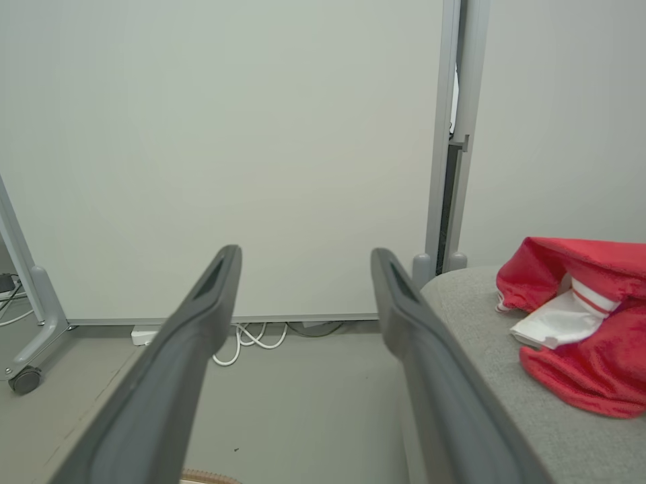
Q1. Depth to the grey seat near <486, 350>, please. Roughly is fine.
A1. 33 centimeters

Q2. How far does the camera sit from the surface at <404, 252>? Roughly is fine.
A2. 76 centimeters

Q3. How far away from the viewer does the surface at <395, 467> sit? Roughly is fine.
A3. 56 centimeters

Q4. Which one's further back, the surface at <490, 80> or the surface at <463, 428>?
A4. The surface at <490, 80>

Q5. Taking 100 centimeters as the threshold, is the surface at <56, 213> beyond it from the camera? Return a boolean.
A5. False

Q6. camera to the surface at <13, 441> distance pls
Roughly is fine.
A6. 61 centimeters

Q7. Say the depth of the surface at <527, 156>. Roughly is fine.
A7. 66 centimeters

